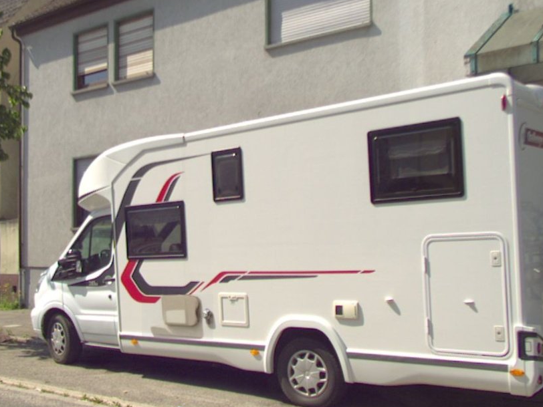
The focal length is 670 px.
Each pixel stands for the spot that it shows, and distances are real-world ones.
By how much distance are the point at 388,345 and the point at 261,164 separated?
2048 mm

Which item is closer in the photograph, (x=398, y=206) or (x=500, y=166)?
(x=500, y=166)

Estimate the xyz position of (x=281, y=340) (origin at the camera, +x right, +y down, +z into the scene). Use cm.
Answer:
(9, 128, 647)

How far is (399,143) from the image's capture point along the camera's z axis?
5.94 m

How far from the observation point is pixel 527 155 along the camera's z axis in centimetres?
540

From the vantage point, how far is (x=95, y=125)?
15068mm

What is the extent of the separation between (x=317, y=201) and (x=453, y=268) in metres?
1.34

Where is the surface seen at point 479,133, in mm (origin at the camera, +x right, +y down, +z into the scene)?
(1578, -517, 5533)

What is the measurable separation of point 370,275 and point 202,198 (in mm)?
1999

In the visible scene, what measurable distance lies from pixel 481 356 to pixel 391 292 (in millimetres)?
876

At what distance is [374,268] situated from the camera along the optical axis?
601 cm

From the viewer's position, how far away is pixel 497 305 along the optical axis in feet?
18.0

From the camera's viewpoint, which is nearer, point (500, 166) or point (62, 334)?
point (500, 166)

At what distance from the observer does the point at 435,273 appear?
572 centimetres

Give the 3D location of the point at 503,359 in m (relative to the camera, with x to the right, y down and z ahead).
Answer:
(1.76, 1.18, 5.43)

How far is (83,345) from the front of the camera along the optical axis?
330 inches

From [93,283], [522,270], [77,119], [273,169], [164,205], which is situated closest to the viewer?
[522,270]

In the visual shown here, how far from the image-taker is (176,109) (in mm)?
13772

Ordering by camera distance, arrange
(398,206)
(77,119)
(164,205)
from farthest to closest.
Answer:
(77,119) → (164,205) → (398,206)

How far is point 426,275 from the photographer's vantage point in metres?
5.79

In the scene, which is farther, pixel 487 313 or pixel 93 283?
pixel 93 283

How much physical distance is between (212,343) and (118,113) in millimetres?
8848

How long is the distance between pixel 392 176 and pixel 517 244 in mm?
1152
